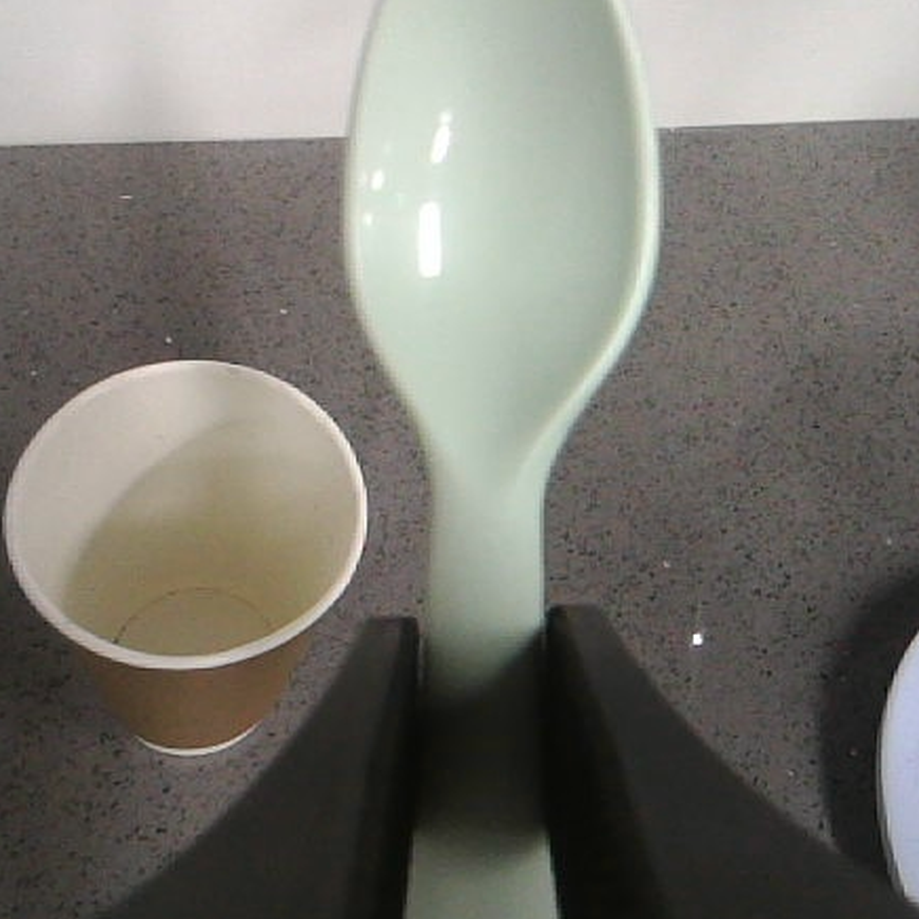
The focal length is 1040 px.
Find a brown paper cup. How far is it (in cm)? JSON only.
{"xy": [188, 557], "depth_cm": 35.3}
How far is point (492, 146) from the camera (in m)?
0.121
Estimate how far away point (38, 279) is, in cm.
43.7
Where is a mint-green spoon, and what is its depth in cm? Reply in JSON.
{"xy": [500, 237], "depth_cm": 11.9}
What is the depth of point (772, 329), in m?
0.518
